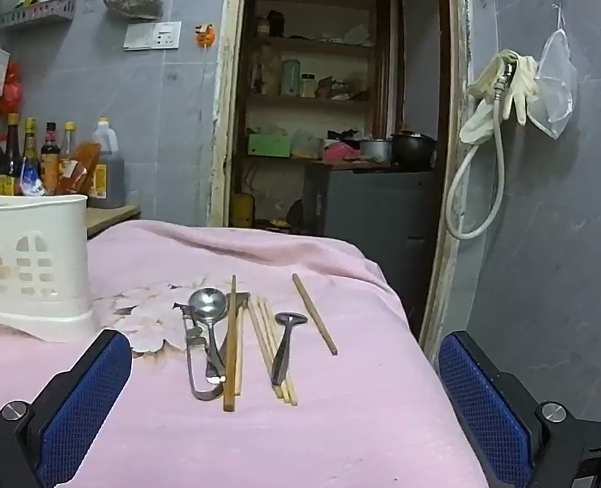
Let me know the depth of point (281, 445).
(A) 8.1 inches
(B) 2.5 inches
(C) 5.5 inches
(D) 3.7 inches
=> A
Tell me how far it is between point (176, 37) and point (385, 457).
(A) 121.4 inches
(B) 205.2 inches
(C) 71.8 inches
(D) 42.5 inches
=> D
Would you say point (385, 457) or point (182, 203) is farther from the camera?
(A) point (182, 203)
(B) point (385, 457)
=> A
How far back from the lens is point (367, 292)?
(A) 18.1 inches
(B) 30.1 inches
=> A
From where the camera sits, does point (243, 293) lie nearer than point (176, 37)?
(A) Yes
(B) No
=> A
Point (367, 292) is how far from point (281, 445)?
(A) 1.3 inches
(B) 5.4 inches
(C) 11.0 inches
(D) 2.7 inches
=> C
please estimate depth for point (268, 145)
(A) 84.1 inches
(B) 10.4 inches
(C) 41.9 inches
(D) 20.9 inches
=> A
